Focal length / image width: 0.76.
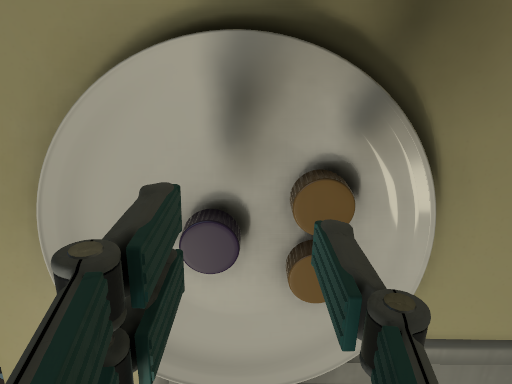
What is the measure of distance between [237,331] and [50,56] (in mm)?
177

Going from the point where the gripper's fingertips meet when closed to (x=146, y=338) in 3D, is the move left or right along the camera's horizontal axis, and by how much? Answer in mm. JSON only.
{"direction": "left", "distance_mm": 26}

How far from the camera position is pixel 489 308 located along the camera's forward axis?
0.781 ft

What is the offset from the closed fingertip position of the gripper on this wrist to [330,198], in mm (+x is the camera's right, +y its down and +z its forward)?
(39, -21, 58)

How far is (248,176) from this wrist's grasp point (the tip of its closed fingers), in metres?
0.08

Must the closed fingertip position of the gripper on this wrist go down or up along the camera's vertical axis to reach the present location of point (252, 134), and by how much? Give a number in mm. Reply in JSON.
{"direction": "up", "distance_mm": 53}

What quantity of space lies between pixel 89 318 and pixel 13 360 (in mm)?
231

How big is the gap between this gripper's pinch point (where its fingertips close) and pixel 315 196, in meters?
0.07

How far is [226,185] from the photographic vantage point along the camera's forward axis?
202mm

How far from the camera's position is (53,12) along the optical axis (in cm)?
17.9

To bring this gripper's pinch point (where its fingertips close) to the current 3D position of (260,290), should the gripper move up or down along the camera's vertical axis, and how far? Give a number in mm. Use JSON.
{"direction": "down", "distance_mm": 32}

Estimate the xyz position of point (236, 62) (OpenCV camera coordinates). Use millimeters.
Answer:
(-9, -57, 174)

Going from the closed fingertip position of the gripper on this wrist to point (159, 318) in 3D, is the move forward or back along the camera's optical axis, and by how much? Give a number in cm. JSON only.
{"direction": "back", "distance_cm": 1.8}

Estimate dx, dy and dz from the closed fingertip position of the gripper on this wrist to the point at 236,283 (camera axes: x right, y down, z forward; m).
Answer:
(-0.008, 0.028, 0.092)

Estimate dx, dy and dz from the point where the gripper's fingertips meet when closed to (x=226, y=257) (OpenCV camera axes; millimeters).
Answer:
(-12, 9, 68)

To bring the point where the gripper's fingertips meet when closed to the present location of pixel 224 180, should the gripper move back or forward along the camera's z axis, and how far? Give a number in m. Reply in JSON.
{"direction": "forward", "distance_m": 0.071}

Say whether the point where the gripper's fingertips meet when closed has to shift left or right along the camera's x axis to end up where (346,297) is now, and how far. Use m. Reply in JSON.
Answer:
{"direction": "right", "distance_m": 0.026}

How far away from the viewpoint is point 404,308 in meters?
0.09

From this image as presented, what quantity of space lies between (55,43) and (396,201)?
182mm

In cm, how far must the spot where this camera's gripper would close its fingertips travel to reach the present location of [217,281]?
9.7
